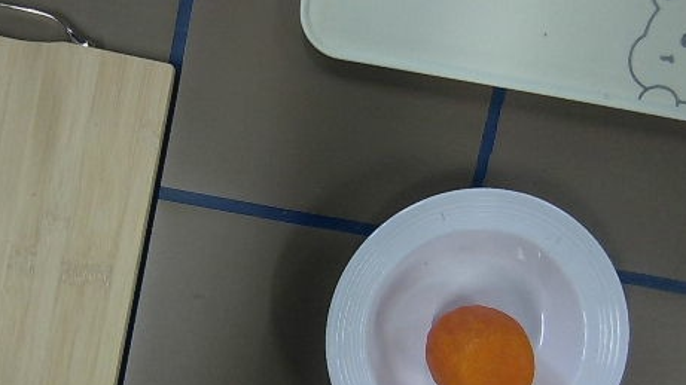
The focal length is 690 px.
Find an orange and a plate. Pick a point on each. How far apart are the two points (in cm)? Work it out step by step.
Orange: at (479, 353), depth ≈ 46.1 cm
Plate: at (506, 250), depth ≈ 51.1 cm
Offset in the image plane ≈ 7.4 cm
Depth offset = 51.1 − 46.1 = 5.0 cm
Distance = √(offset in the image plane² + depth offset²) = √(7.4² + 5.0²) = 8.9 cm
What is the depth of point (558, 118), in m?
0.523
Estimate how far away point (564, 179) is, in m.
0.527
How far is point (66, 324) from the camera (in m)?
0.518
